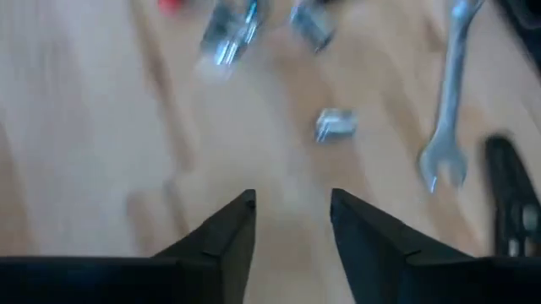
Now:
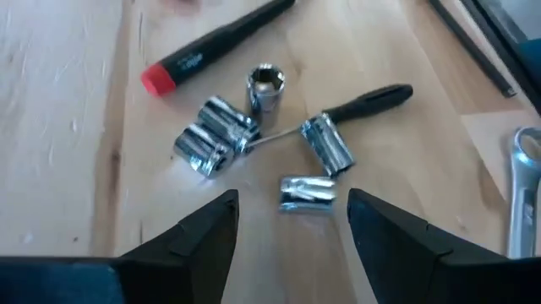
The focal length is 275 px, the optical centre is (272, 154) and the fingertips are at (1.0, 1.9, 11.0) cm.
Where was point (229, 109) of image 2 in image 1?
[233, 10]
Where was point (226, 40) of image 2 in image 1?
out of view
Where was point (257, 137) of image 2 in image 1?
[259, 27]
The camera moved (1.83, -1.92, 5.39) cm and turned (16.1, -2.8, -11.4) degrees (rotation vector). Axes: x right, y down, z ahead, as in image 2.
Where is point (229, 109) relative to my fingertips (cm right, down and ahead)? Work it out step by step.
Match in image 1: (233, 10)
Lens distortion: small
Without the rotation = (233, 10) rotated by (-16.1, 2.8, 11.4) degrees = (269, 95)
Parallax in x = 269 − 229 = 40 px
Pixels from centre = 269 − 272 = -3 px
Depth = (focal length × move right − pixels from centre × move ahead) / parallax = (275 × 1.83 − (-3) × 5.39) / 40 = (503.25 − (-16.17)) / 40 = 519.42 / 40 = 13.0 cm
Right of the camera = (x − centre x) × depth / focal length = (229 − 272) × 13.0 / 275 = -2.0 cm
Down from the camera = (y − centre y) × depth / focal length = (109 − 154) × 13.0 / 275 = -2.1 cm
From the fingertips = (right, down, depth) − fingertips = (-2.0, -2.1, 13.0) − (1.0, 1.9, 11.0) = (-3.0, -4.0, 2.0) cm
If I closed now, would that point be between the fingertips? no
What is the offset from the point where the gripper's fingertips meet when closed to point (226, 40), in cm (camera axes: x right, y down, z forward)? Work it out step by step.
Match in image 1: out of view, so can't triangulate
Depth ≈ 14.6 cm
Right of the camera = (x − centre x) × depth / focal length = (226 − 272) × 14.6 / 275 = -2.4 cm
Down from the camera = (y − centre y) × depth / focal length = (40 − 154) × 14.6 / 275 = -6.1 cm
From the fingertips = (right, down, depth) − fingertips = (-2.4, -6.1, 14.6) − (1.0, 1.9, 11.0) = (-3.4, -8.0, 3.6) cm
If I closed now, would that point be between the fingertips? no
